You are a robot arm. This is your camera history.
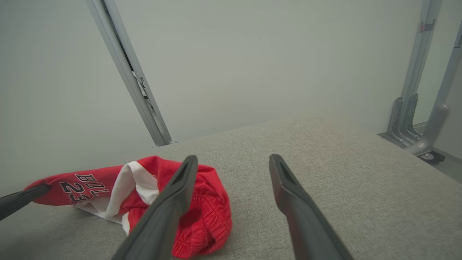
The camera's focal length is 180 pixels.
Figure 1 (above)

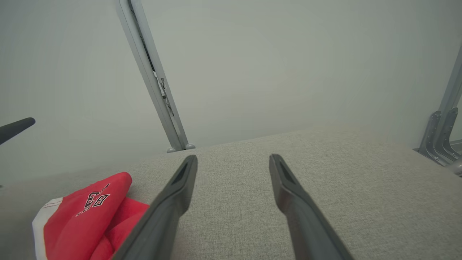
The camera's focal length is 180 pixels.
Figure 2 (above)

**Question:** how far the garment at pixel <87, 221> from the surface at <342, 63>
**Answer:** Measured in 3D, the distance from the garment at pixel <87, 221> to the surface at <342, 63> is 72.1 centimeters.

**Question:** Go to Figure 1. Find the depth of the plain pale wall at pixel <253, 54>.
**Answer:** The depth of the plain pale wall at pixel <253, 54> is 59.7 centimeters.

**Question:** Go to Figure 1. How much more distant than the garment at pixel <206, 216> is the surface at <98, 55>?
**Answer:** Along the depth axis, the surface at <98, 55> lies beyond the garment at pixel <206, 216> by 39.2 centimeters.

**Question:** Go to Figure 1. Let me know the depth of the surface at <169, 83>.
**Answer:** The estimated depth of the surface at <169, 83> from the camera is 62.9 centimeters.

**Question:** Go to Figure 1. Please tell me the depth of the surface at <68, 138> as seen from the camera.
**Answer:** The camera is separated from the surface at <68, 138> by 67.9 centimeters.

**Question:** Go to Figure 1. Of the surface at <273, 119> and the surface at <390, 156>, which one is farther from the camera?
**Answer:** Comparing the surface at <390, 156> with the surface at <273, 119>, the object at greater depth is the surface at <273, 119>.

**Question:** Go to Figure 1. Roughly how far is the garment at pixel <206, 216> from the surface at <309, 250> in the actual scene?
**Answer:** The garment at pixel <206, 216> and the surface at <309, 250> are 12.4 centimeters apart.

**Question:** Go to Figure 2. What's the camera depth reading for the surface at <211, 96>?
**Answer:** The photo places the surface at <211, 96> at a depth of 62.6 centimeters.

